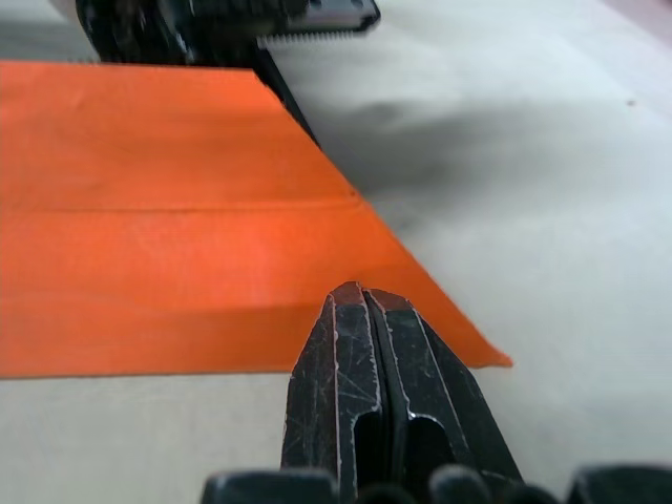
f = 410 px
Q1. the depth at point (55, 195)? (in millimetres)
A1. 98 millimeters

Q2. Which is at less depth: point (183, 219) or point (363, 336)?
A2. Point (363, 336)

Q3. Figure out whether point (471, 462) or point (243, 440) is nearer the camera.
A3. Point (471, 462)

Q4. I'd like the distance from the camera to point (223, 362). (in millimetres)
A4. 98 millimeters

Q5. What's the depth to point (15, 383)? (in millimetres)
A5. 91 millimeters

